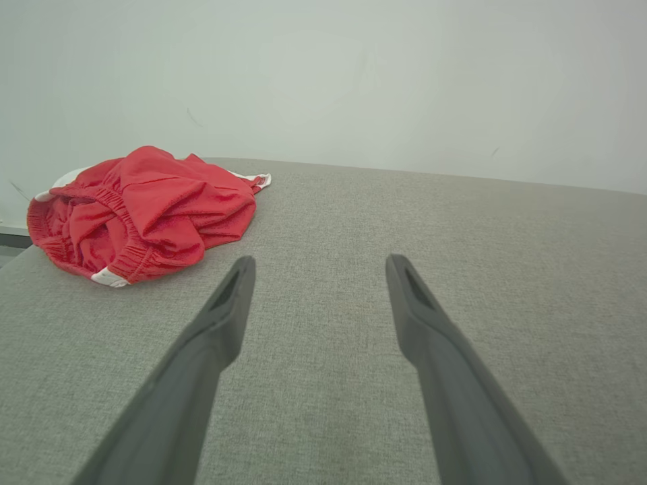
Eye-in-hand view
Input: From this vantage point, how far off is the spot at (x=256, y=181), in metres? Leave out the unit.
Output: 0.376
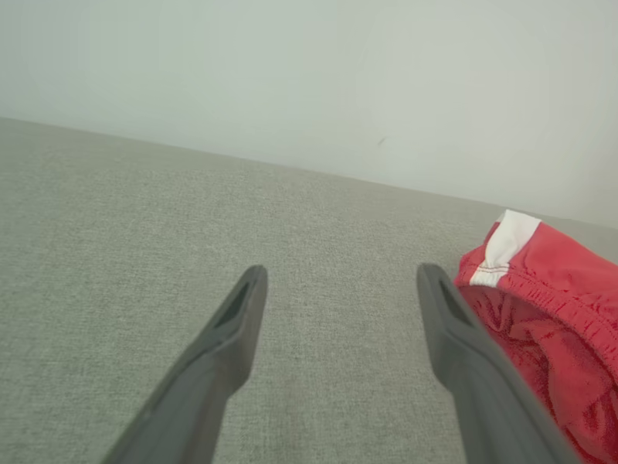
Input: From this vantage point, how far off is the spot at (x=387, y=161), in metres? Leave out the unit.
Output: 0.589
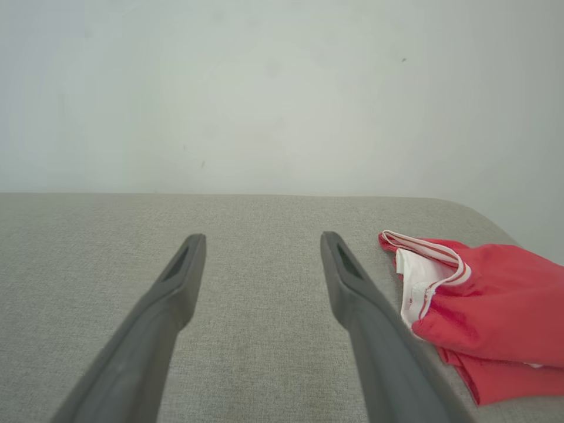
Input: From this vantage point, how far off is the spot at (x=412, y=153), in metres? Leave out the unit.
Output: 0.598
